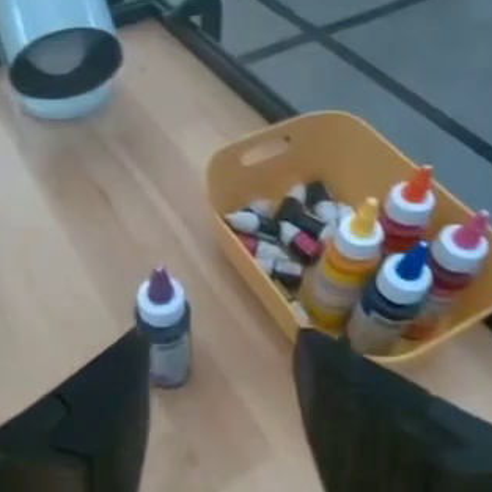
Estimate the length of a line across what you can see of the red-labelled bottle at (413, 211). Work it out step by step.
Actual size ≈ 2.8 cm
Edges: (386, 204), (430, 216)
Size in pixels = sqrt((430 - 386)^2 + (216 - 204)^2) = 46 px
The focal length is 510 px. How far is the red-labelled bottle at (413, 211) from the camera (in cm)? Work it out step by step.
Depth = focal length * actual size / size in pixels = 510 * 2.8 / 46 = 31.0 cm
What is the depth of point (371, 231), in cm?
31.4
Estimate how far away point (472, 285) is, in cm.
33.7
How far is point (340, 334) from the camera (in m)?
0.379
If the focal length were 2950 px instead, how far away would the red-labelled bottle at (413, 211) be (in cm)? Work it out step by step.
Depth = focal length * actual size / size in pixels = 2950 * 2.8 / 46 = 179.6 cm
